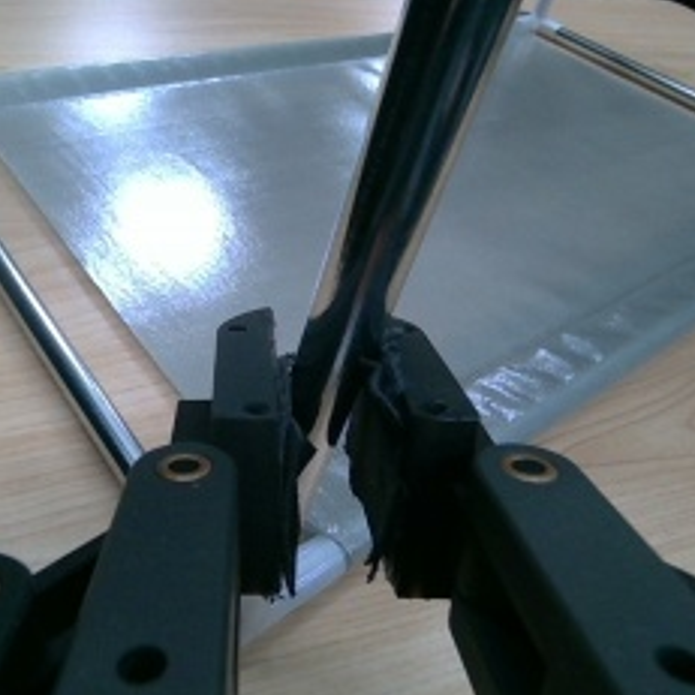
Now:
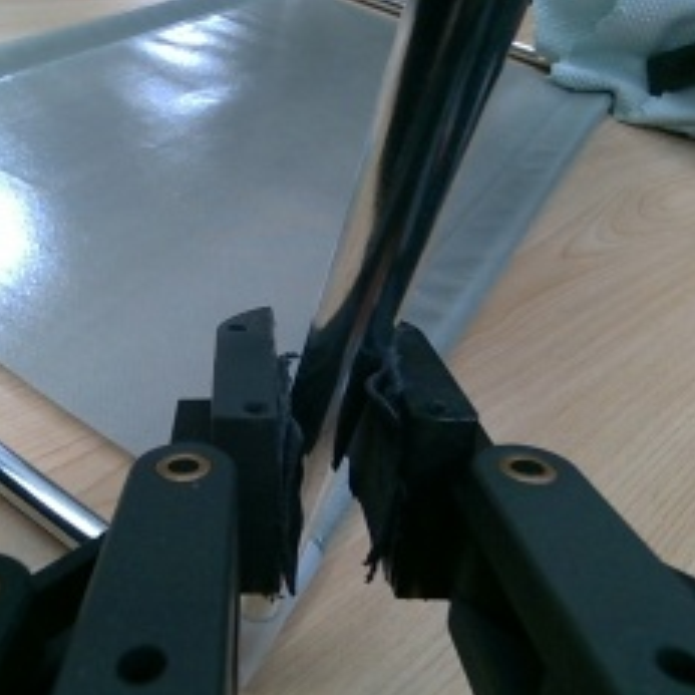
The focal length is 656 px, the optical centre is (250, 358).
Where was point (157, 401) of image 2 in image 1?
hidden
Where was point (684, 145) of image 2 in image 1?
out of view
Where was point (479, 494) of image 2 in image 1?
on the gripper
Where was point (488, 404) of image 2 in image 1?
out of view
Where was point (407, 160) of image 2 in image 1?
on the gripper
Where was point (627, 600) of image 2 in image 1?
on the gripper
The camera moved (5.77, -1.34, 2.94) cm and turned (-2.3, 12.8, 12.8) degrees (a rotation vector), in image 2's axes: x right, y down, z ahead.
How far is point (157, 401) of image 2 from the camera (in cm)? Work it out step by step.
Same point in image 1: hidden, so can't triangulate
Depth ≈ 19.2 cm
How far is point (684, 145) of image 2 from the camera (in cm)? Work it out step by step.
Same point in image 1: out of view, so can't triangulate
Depth ≈ 40.5 cm
